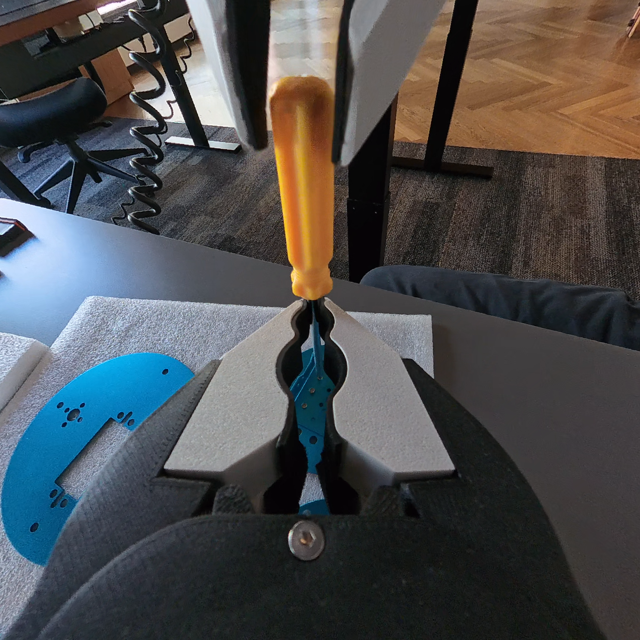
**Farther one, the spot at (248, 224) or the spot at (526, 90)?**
The spot at (526, 90)

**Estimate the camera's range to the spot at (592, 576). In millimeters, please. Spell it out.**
One hundred twenty-five millimetres

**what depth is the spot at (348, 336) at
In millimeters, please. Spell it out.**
One hundred six millimetres

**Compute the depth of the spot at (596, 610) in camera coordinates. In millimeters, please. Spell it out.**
One hundred nineteen millimetres

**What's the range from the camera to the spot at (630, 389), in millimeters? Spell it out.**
One hundred sixty-nine millimetres

